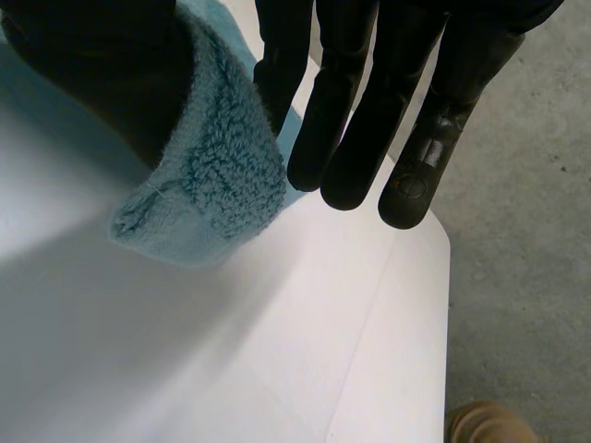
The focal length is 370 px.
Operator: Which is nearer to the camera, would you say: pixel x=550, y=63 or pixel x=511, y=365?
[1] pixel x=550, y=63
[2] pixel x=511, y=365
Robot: [1] pixel x=550, y=63
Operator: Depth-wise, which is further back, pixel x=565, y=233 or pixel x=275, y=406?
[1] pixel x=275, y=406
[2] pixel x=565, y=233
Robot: [2] pixel x=565, y=233
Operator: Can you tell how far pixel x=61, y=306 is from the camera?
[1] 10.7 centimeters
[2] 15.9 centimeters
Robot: [2] 15.9 centimeters
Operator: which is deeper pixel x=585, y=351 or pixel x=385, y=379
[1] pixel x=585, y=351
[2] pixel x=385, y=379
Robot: [1] pixel x=585, y=351
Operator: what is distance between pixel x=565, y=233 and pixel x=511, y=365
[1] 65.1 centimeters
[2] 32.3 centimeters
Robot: [2] 32.3 centimeters
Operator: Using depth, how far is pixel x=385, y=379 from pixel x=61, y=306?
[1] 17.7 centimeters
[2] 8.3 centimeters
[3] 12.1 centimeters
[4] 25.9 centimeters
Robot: [4] 25.9 centimeters
